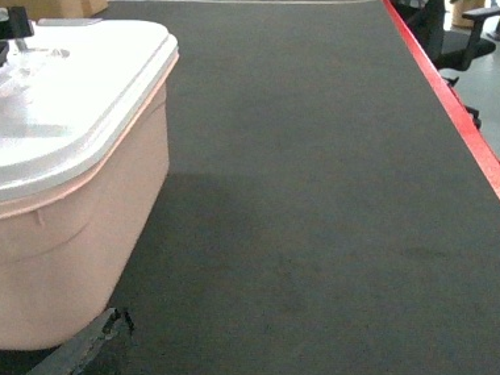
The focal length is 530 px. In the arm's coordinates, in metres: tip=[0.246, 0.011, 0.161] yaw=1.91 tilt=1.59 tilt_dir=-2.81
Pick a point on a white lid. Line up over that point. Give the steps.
White lid: pixel (17, 138)
Spot straight below the gripper: below the image
Offset right in the image ≈ -0.164 m
Offset up in the image ≈ 0.196 m
Image right, in the arm's axes = (cos(yaw), sin(yaw)) = (cos(1.91), sin(1.91)) = (-0.333, 0.943)
Image up, in the arm's axes = (-sin(yaw), cos(yaw)) = (-0.943, -0.333)
Move = offset right × image right + offset up × image up = -0.164 × (-0.333, 0.943) + 0.196 × (-0.943, -0.333) = (-0.130, -0.220) m
New position = tip + move = (0.246, 0.011) + (-0.130, -0.220) = (0.116, -0.209) m
Length of the move = √((-0.130)² + (-0.220)²) = 0.256 m
Lined up before the move (within 0.02 m)? 0.256 ≥ 0.02, so no
